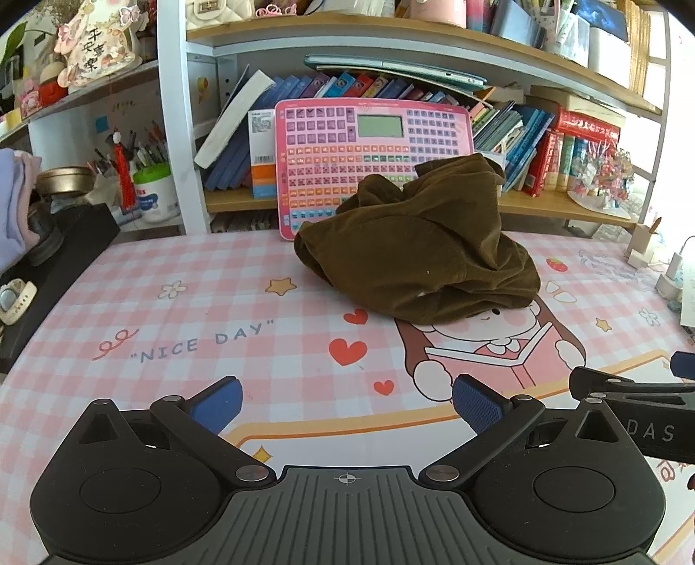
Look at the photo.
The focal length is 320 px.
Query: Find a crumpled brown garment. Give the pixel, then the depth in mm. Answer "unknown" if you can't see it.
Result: (420, 252), 277 millimeters
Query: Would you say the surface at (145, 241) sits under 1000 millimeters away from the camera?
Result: yes
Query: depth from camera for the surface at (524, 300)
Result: ~330 millimeters
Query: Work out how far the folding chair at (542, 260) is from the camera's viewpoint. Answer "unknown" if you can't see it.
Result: unknown
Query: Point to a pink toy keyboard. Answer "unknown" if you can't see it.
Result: (369, 147)
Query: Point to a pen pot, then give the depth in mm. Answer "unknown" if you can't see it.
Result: (155, 191), 482 millimeters
